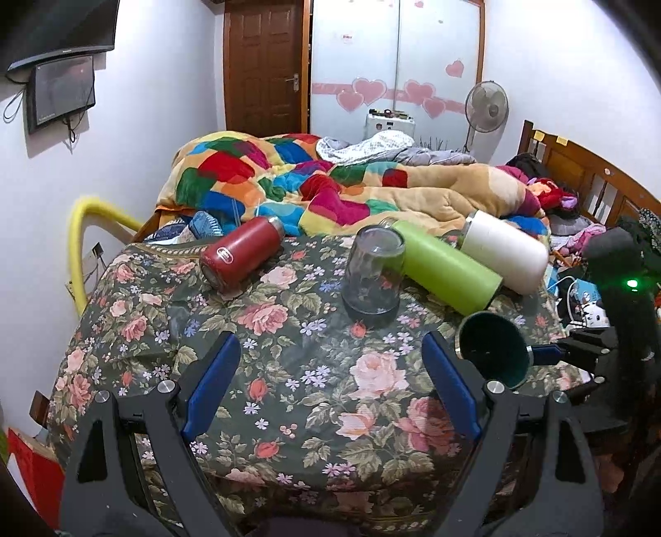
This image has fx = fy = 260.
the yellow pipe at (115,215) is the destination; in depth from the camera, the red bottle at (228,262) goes farther
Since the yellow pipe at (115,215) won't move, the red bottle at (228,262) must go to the left in the image to meet it.
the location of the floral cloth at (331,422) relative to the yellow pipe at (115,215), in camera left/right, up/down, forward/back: 1115 mm right, 401 mm down and 743 mm back
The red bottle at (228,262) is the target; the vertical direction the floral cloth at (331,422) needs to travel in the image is up.
